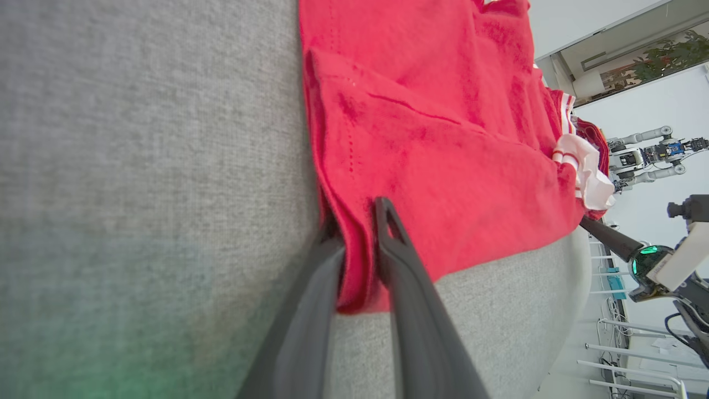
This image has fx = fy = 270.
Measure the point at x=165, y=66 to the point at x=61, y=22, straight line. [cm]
1.8

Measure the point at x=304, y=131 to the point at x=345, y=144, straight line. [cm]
1.4

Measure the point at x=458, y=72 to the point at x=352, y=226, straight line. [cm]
12.2

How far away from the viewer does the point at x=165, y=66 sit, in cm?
5.8

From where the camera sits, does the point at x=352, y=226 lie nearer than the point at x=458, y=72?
Yes

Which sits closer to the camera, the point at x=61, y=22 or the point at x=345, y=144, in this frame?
point at x=61, y=22

